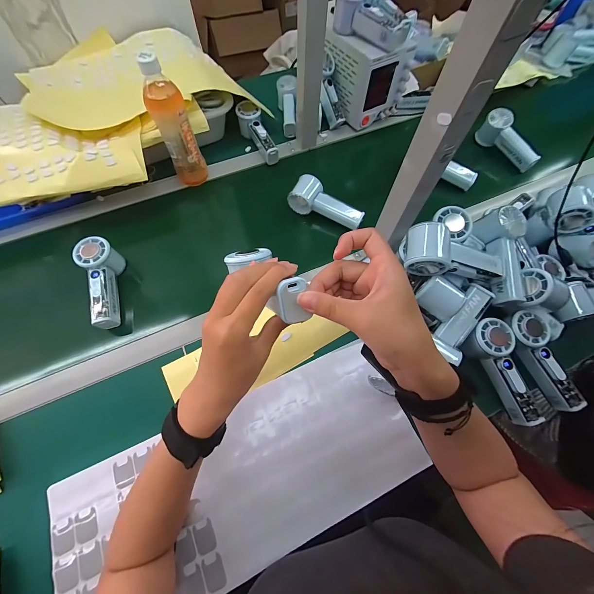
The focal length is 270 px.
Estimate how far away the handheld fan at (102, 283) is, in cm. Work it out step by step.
Endpoints: (91, 236), (117, 327)
Real span ≈ 16.5 cm
Span in pixels = √((117 − 91)² + (327 − 236)²) = 95 px
Depth = focal length × real span ÷ span in pixels = 270 × 16.5 ÷ 95 = 46.9 cm
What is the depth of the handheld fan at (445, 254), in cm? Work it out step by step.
Endpoints: (400, 257), (499, 258)
Real span ≈ 14.6 cm
Span in pixels = √((499 − 400)² + (258 − 257)²) = 99 px
Depth = focal length × real span ÷ span in pixels = 270 × 14.6 ÷ 99 = 39.8 cm
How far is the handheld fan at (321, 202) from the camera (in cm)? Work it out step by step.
Endpoints: (294, 187), (357, 228)
Real span ≈ 15.2 cm
Span in pixels = √((357 − 294)² + (228 − 187)²) = 75 px
Depth = focal length × real span ÷ span in pixels = 270 × 15.2 ÷ 75 = 54.7 cm
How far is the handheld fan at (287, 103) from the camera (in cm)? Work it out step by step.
Endpoints: (286, 74), (286, 138)
Real span ≈ 15.6 cm
Span in pixels = 138 − 74 = 64 px
Depth = focal length × real span ÷ span in pixels = 270 × 15.6 ÷ 64 = 65.8 cm
